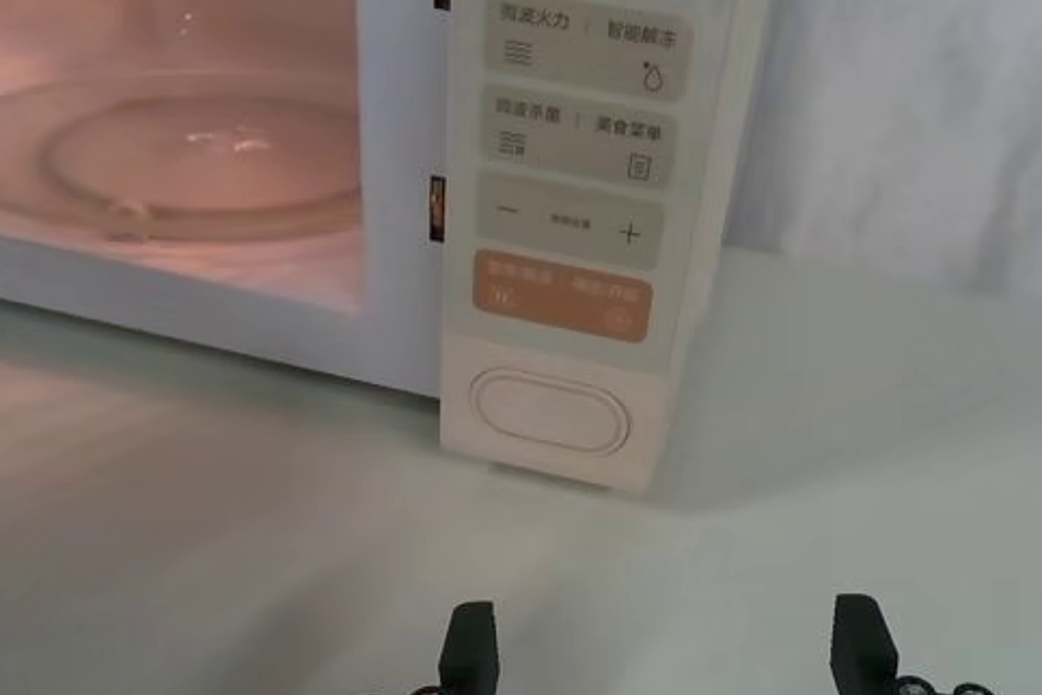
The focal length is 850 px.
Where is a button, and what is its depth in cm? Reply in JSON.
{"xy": [561, 413], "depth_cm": 29.7}
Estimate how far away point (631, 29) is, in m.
0.230
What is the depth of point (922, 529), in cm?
33.6
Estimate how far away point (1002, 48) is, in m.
0.529
